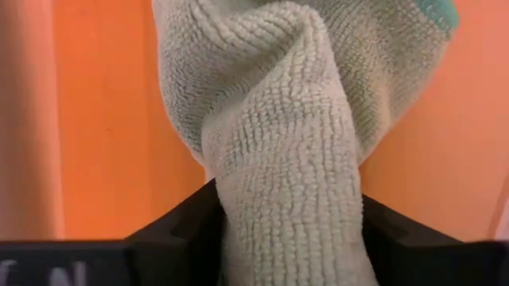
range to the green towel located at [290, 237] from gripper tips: 5 cm
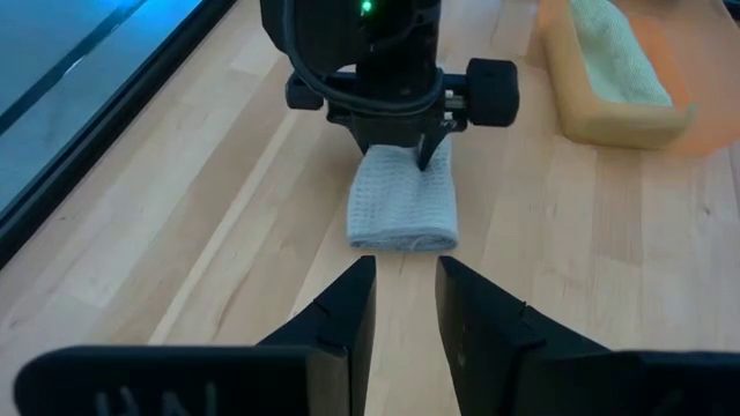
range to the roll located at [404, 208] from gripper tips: 23 cm
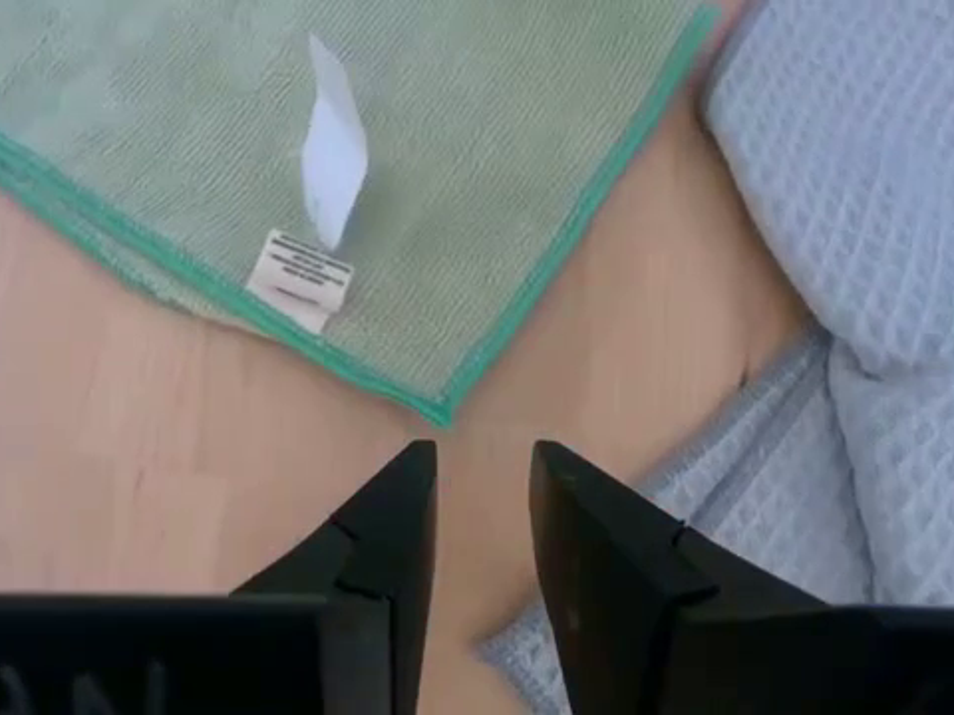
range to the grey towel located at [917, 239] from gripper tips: 15 cm
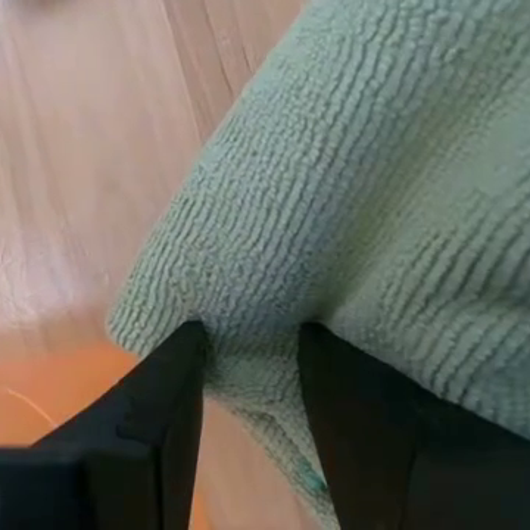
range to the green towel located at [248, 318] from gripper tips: 1 cm
